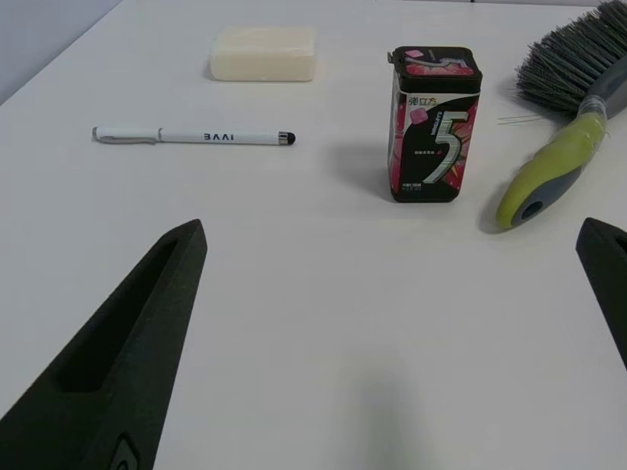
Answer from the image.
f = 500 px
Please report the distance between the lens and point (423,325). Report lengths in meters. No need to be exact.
roughly 0.22 meters

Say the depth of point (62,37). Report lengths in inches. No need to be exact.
roughly 20 inches

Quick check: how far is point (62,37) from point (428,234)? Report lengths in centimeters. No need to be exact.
roughly 42 centimeters

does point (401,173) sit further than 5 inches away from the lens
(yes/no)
yes

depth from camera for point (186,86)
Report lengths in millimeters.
roughly 429 millimeters

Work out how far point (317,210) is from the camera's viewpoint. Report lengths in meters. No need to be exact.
roughly 0.29 meters

